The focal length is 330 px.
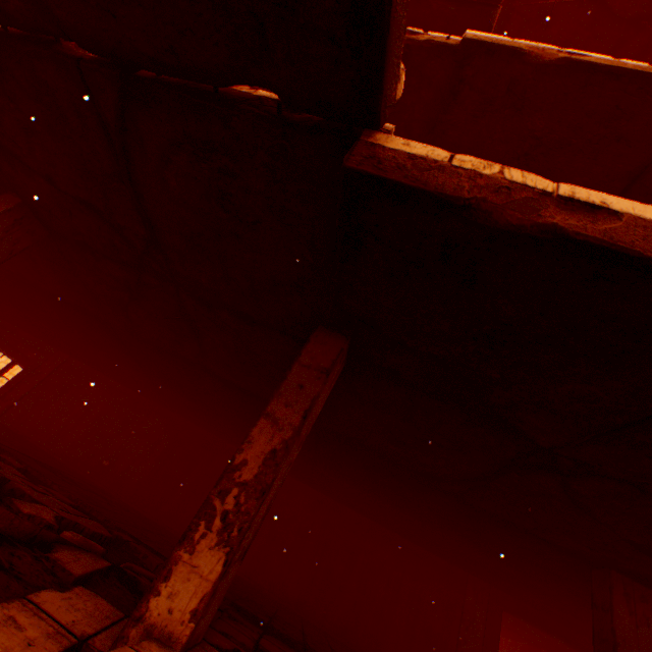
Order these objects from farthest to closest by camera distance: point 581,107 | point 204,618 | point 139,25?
point 581,107
point 204,618
point 139,25

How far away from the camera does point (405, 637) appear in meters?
7.85

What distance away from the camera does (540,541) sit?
5.17 meters

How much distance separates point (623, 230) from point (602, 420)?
1.80m

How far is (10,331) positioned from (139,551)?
12608 millimetres

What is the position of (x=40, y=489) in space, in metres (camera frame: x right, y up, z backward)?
(-3.75, -2.15, -4.28)

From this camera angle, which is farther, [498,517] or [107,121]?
[498,517]

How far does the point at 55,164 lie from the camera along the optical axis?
11.8 ft

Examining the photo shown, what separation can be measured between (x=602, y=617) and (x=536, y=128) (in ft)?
21.7

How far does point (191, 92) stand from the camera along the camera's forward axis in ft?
7.84

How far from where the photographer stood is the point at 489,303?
210 cm

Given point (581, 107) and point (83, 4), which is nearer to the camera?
point (83, 4)

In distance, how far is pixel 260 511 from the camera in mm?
2656

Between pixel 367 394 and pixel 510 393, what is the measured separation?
187 cm

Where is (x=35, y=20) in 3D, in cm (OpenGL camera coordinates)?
(-220, 230, -246)

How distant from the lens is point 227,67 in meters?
2.05

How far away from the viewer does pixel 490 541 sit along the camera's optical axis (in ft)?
20.4

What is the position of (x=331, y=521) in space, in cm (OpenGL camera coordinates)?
(16, -551, -921)

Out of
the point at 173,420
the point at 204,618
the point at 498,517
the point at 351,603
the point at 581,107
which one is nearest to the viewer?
the point at 204,618

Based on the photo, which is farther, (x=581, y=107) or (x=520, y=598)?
(x=520, y=598)

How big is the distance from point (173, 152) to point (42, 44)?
128 centimetres

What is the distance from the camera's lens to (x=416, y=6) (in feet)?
19.3

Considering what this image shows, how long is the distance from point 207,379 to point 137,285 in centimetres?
249
